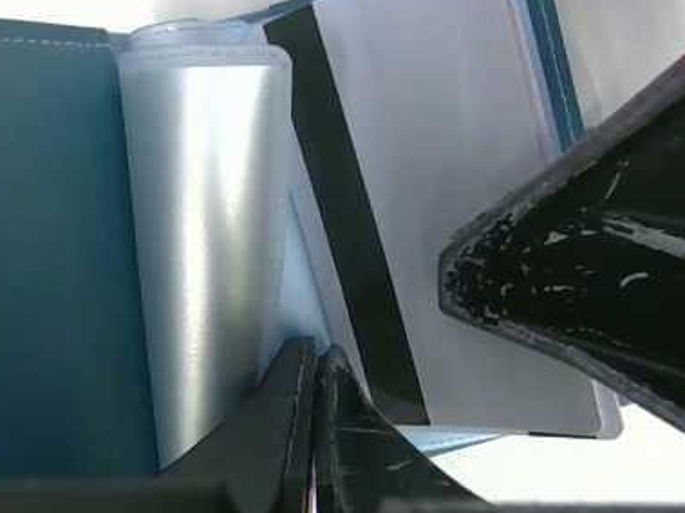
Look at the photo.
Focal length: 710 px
The surface at (470, 74) is at a depth of 11.7 centimeters.
The surface at (658, 427) is at a depth of 16.9 centimeters.
The surface at (550, 9) is at a depth of 15.2 centimeters.
The surface at (530, 445) is at a depth of 16.6 centimeters.
